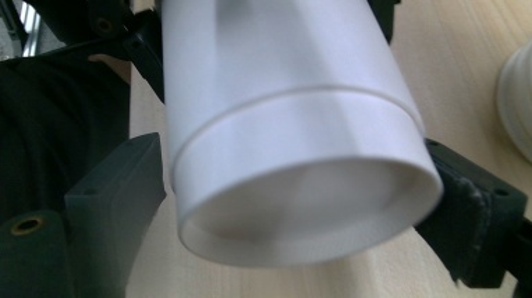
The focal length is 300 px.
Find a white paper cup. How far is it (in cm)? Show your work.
Pixel: (245, 106)
Edges: (167, 119), (413, 102)
Apparent span = sqrt((413 - 167)^2 + (119 - 102)^2) = 247 px
Real span ≈ 6.0 cm
Depth = focal length * real span / apparent span = 300 * 6.0 / 247 = 7.3 cm
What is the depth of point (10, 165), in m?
0.200
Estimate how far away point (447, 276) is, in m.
0.132
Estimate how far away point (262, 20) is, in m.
0.071
